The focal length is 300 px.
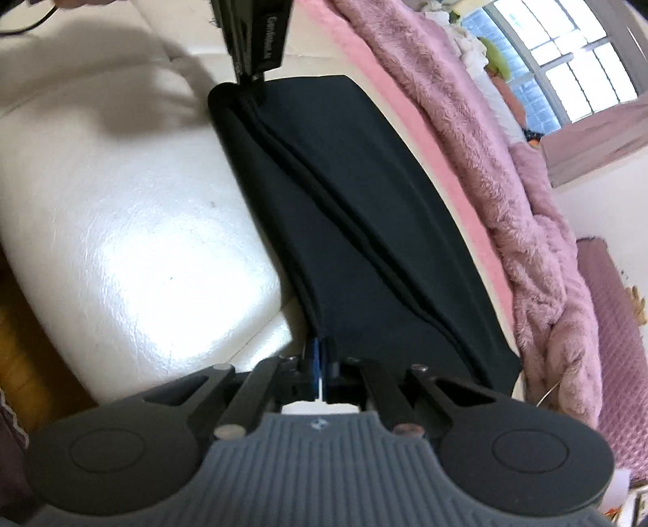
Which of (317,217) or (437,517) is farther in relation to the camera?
(317,217)

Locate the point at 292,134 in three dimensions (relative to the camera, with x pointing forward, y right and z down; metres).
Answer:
(0.210, -0.022, -0.103)

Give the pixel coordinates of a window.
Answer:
(567, 61)

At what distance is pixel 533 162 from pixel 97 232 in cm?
193.3

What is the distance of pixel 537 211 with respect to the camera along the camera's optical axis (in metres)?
1.178

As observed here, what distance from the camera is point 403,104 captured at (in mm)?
441

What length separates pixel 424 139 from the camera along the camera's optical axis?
17.78 inches

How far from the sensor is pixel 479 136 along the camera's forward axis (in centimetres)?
45.7

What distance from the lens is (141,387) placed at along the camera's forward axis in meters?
0.108

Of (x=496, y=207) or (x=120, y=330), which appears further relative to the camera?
(x=496, y=207)

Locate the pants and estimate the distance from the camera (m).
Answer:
(365, 211), 0.228 m

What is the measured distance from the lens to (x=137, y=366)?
11.0cm

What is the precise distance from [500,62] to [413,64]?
2263 mm

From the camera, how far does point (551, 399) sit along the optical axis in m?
0.448

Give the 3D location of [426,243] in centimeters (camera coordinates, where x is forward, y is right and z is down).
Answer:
(28.3, 10.2, -2.8)

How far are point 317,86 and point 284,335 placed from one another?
0.777 feet

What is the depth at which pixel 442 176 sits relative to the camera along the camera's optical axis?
0.463 meters

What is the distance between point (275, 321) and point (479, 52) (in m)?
2.483

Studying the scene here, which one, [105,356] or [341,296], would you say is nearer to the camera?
[105,356]
